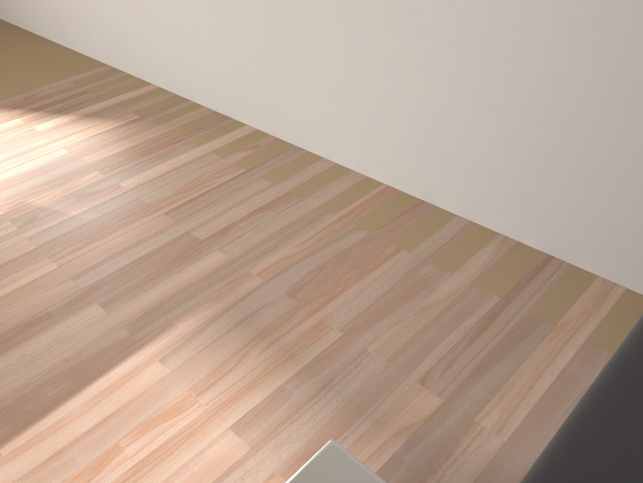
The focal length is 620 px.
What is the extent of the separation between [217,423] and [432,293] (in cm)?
74

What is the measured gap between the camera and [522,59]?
1.74 m

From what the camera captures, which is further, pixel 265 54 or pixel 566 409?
pixel 265 54

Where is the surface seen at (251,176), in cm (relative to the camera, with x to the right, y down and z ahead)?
(-29, -27, 254)

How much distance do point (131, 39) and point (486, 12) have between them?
230cm

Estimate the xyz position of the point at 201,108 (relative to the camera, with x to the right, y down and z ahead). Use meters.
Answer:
(-0.62, -0.69, 3.12)

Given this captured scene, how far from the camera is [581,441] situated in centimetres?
74

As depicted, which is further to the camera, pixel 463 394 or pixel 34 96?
pixel 34 96

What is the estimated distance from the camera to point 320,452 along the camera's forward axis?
96 centimetres

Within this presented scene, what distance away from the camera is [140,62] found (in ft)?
11.2

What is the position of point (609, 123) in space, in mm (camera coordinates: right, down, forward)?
(787, -321, 1659)

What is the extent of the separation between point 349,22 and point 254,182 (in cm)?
75

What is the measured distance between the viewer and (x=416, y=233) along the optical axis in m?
2.16

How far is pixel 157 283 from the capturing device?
79.7 inches

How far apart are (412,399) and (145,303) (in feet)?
2.86

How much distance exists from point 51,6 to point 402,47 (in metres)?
2.97

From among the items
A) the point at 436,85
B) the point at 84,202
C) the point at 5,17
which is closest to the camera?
the point at 436,85

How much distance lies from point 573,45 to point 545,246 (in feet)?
2.22

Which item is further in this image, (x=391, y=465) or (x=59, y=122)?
(x=59, y=122)

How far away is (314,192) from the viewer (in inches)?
94.7

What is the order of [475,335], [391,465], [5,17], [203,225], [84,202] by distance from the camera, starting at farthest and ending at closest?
[5,17], [84,202], [203,225], [475,335], [391,465]

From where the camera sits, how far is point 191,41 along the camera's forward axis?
2.94 metres

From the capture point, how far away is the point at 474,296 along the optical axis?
6.20ft
